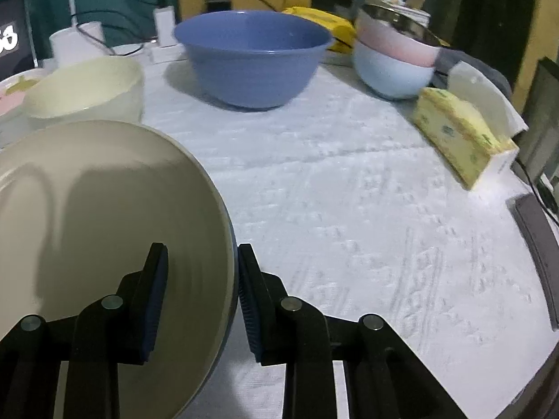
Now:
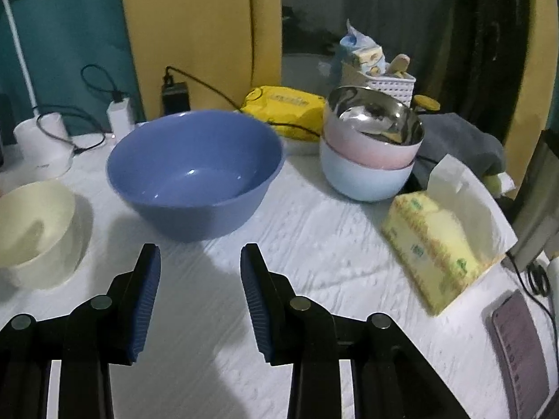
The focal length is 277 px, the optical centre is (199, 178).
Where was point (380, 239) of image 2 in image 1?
[412, 127]
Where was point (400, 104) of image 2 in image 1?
[418, 24]
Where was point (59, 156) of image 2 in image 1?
[96, 61]
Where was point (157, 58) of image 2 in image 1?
out of view
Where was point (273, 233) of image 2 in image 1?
[320, 111]
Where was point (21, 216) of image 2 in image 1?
[69, 94]
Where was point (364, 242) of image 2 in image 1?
[399, 127]
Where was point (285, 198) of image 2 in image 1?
[325, 90]
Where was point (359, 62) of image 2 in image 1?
out of view
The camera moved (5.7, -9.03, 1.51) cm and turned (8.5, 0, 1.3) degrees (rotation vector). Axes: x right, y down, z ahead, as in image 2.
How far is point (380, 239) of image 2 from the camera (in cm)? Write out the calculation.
Same point in image 1: (412, 127)
Lens distortion: too large to triangulate
Depth ~ 23.6 cm
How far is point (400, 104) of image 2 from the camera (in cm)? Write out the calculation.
Same point in image 1: (418, 24)
Lens distortion: too large to triangulate
Depth ~ 25.0 cm
